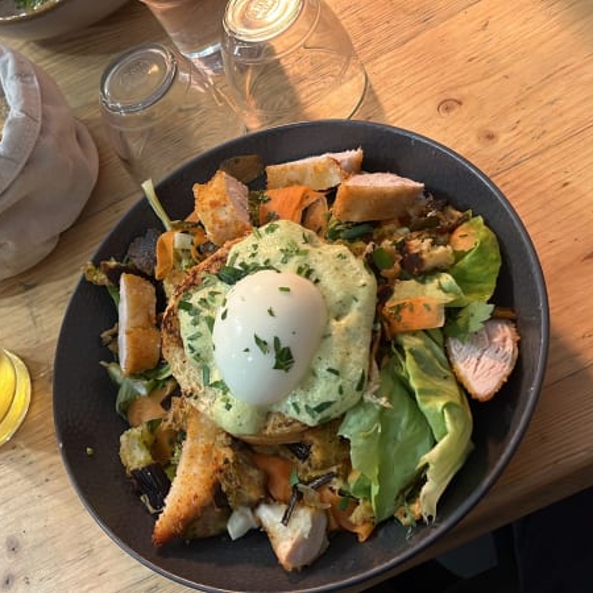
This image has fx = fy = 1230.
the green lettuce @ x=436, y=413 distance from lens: 535 mm
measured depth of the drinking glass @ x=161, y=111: 685 mm
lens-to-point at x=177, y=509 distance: 561 mm
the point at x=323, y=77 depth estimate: 685 mm
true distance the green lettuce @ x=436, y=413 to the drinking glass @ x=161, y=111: 249 mm
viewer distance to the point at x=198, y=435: 572 mm
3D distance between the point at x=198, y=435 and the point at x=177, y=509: 36 mm
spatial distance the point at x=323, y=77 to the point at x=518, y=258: 187 mm
